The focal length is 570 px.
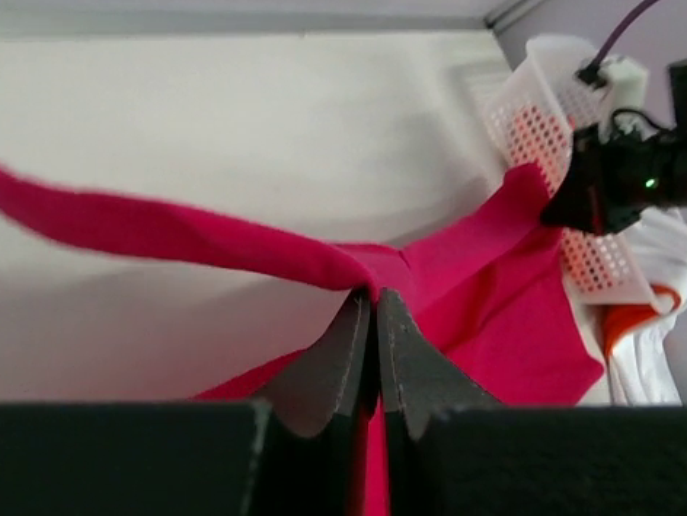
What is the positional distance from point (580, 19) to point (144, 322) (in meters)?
0.755

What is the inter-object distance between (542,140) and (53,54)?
496 mm

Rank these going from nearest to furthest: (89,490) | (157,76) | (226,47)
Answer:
(89,490) < (157,76) < (226,47)

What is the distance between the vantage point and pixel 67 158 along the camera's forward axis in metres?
0.362

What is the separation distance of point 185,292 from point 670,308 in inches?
21.48

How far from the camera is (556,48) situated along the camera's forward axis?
697mm

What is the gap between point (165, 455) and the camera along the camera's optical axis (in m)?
0.033

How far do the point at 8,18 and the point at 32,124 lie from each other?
84mm

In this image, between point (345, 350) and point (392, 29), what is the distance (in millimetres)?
628

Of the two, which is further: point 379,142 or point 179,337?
point 379,142

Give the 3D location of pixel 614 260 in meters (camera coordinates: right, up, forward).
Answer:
(0.309, -0.003, 0.631)

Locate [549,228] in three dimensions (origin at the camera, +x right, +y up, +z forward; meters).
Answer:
(0.224, 0.033, 0.608)

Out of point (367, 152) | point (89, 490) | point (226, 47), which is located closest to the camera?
point (89, 490)

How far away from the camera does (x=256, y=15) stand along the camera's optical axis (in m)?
0.528

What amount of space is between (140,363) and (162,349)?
0.053 feet

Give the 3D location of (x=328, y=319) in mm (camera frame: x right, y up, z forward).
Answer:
(-11, -47, 444)

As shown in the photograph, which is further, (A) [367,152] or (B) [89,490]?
(A) [367,152]

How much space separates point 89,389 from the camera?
1.071ft

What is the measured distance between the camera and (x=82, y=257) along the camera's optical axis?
1.142ft

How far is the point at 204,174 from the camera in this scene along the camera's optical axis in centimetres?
42.1

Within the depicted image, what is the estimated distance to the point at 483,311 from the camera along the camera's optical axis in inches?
22.21

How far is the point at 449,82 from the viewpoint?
681 millimetres

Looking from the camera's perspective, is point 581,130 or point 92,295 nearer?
point 92,295
